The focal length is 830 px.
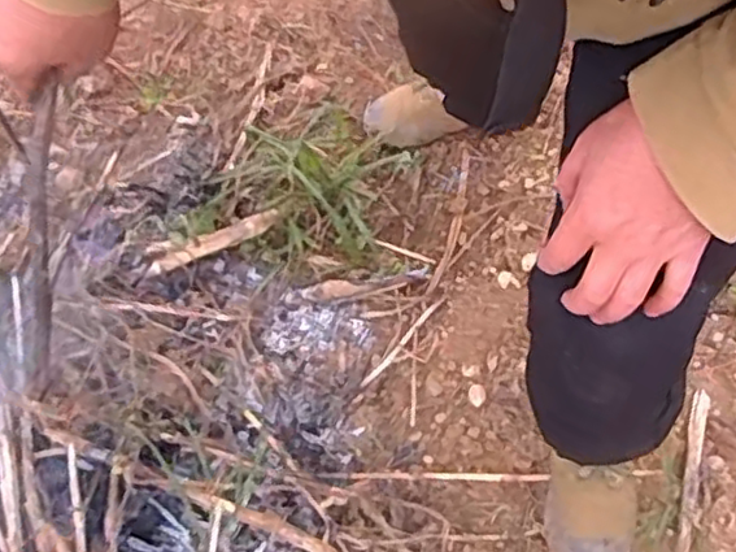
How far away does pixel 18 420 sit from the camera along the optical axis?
92.2cm

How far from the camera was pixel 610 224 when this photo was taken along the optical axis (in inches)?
17.35

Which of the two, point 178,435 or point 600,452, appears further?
point 178,435

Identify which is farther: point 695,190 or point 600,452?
point 600,452

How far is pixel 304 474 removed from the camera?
34.50 inches

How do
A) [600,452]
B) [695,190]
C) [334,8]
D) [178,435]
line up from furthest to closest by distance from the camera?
1. [334,8]
2. [178,435]
3. [600,452]
4. [695,190]

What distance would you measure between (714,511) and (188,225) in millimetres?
721

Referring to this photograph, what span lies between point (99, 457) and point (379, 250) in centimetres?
41.9

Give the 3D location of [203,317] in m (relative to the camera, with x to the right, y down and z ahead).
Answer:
(-0.197, 0.056, 1.060)

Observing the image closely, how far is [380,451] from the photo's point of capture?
918mm

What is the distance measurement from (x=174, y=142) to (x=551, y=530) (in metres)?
0.780

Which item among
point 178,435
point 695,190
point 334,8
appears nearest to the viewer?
point 695,190

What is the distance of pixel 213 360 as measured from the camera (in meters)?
1.019

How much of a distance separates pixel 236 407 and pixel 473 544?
12.55 inches

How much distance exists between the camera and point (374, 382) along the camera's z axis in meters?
0.960

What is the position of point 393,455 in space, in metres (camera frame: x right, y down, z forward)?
(0.032, 0.201, 0.912)

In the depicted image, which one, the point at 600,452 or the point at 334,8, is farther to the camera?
the point at 334,8

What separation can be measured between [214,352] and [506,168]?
452 mm

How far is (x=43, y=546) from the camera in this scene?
828 mm

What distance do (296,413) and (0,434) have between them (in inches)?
12.02

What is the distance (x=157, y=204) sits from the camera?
3.740 feet

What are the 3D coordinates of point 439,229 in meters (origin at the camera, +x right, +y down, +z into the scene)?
(0.099, -0.058, 1.100)

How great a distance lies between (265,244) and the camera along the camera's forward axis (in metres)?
1.115
